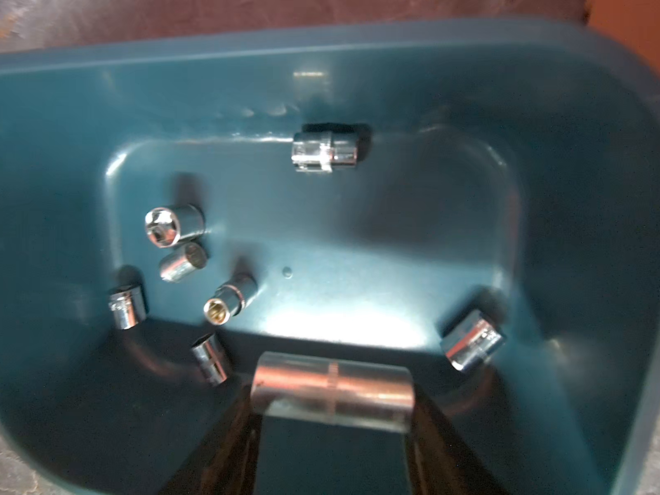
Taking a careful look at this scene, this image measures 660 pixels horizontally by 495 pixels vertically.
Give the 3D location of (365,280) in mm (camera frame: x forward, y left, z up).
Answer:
(145, -18, -16)

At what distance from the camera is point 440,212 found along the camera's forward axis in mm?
131

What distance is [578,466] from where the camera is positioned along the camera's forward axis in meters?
0.092

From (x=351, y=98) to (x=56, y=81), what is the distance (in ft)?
0.324

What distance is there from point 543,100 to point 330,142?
0.074 meters

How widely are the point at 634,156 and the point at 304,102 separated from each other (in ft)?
0.319

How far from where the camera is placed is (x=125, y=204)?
159 millimetres

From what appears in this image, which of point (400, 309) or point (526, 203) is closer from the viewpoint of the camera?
point (526, 203)

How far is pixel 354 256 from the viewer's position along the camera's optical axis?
0.143 meters

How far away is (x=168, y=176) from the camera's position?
0.495 ft

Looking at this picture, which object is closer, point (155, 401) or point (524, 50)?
point (524, 50)

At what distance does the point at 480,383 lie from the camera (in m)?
0.142

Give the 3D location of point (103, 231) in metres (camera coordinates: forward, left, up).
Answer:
(0.160, 0.132, 0.009)

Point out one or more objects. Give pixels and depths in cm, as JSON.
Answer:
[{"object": "box", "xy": [22, 149], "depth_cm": 11.8}, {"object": "socket", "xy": [331, 388], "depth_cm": 8.2}]

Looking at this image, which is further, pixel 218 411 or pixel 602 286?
pixel 218 411

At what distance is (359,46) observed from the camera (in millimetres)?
67

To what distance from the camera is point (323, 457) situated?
0.134 meters

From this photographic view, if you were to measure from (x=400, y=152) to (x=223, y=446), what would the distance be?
0.120m
